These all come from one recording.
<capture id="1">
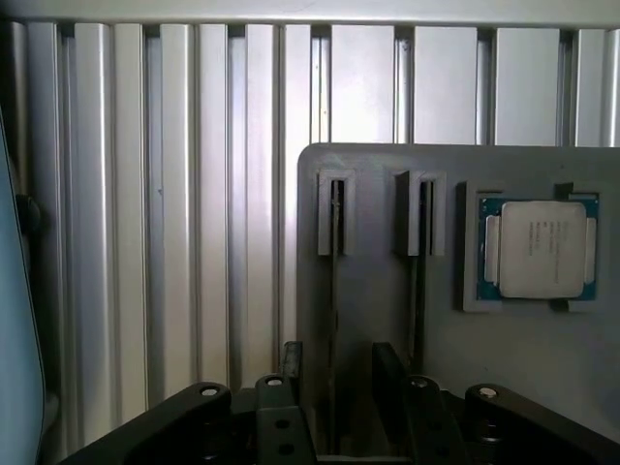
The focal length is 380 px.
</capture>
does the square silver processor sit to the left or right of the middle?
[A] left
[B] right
[B] right
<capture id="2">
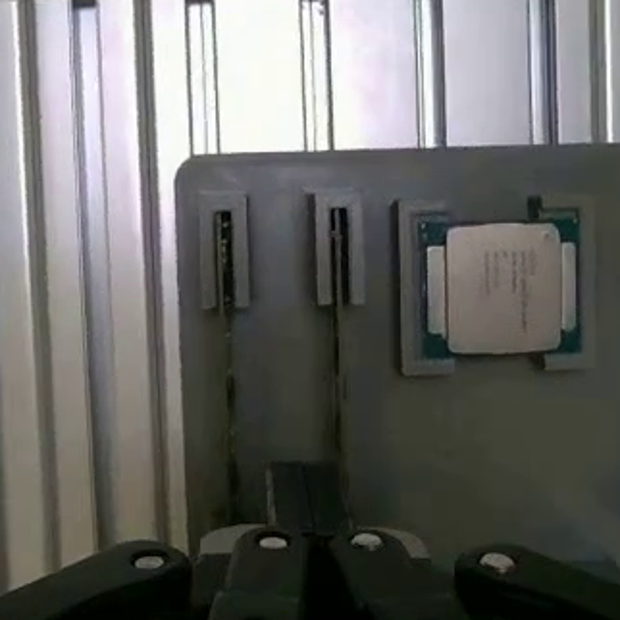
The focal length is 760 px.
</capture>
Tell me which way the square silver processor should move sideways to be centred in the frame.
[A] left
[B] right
[A] left
